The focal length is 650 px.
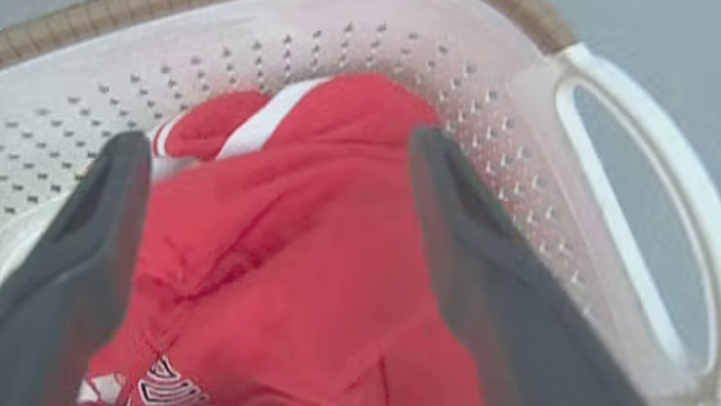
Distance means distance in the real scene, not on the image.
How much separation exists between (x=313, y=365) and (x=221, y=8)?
126 mm

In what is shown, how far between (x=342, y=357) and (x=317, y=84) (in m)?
0.113

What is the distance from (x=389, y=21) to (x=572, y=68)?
0.228 feet

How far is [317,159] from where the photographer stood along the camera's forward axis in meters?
0.253

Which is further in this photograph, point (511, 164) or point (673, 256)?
point (673, 256)

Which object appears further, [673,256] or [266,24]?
[673,256]

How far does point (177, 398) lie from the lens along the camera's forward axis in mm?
257

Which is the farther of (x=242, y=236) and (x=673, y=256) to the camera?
(x=673, y=256)

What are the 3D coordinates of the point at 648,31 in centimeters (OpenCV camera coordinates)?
(16.6, -10.0, 38.9)

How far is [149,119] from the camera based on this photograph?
0.285 metres

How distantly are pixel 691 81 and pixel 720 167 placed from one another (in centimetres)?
5.0

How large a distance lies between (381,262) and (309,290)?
0.086 feet

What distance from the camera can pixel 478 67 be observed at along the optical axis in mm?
252

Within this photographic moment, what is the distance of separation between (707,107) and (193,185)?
29.8 cm

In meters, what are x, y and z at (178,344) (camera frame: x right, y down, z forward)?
(-0.067, 0.052, 0.245)

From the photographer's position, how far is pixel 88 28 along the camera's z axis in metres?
0.211

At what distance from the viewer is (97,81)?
0.799 feet

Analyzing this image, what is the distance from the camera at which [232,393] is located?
247mm

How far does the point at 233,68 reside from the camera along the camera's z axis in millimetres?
264

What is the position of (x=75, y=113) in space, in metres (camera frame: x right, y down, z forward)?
(-0.118, -0.036, 0.260)

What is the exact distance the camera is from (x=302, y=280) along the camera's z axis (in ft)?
0.758
